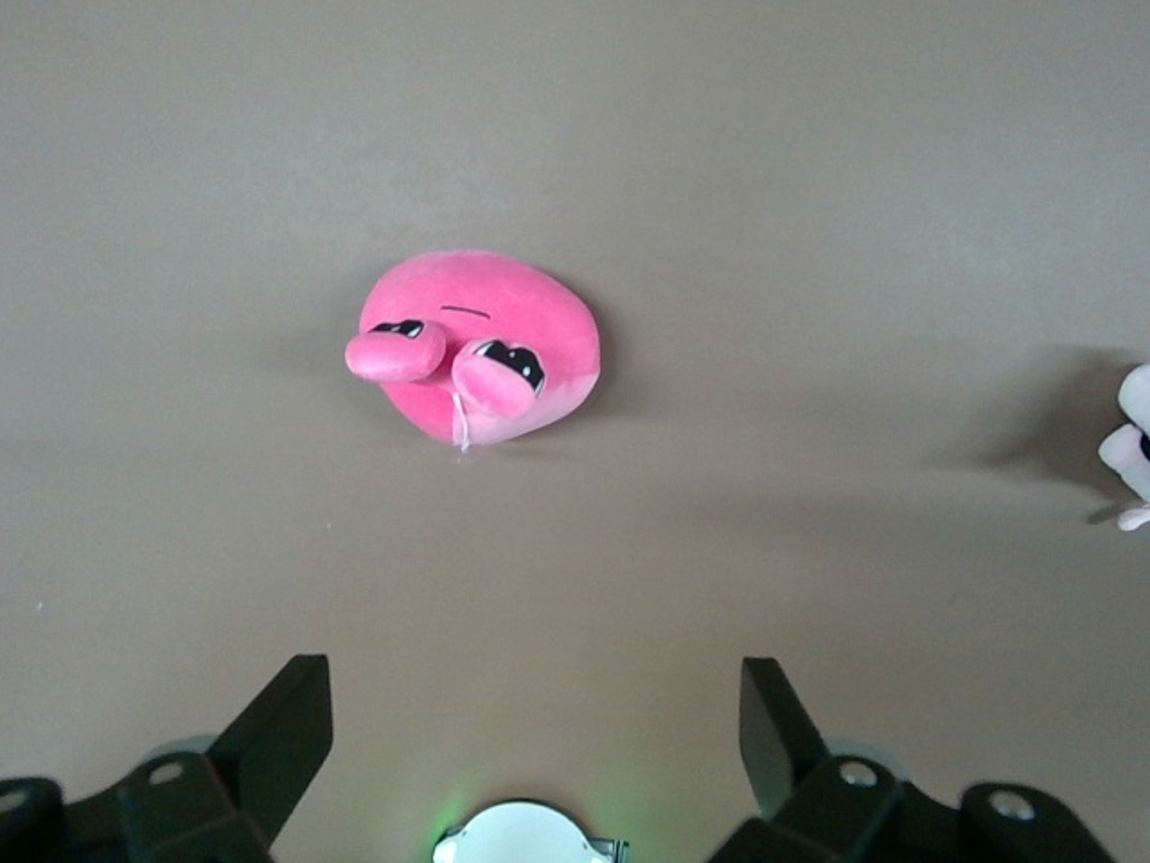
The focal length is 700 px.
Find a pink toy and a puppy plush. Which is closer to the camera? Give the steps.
Pink toy: pixel (473, 340), depth ~ 44.3 cm
Puppy plush: pixel (1123, 450), depth ~ 56.3 cm
Compare the depths: 44.3 < 56.3
Closer: pink toy
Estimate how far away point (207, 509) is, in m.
0.647
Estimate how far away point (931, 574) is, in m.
0.611
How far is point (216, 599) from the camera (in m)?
0.666
